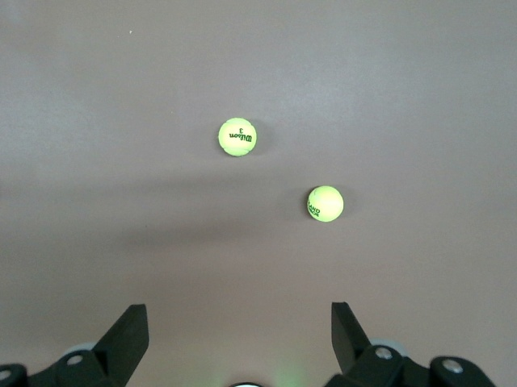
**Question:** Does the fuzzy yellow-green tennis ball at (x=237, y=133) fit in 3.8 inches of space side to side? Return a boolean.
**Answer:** true

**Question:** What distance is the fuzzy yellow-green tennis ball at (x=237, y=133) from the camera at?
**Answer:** I'd estimate 21.3 inches.

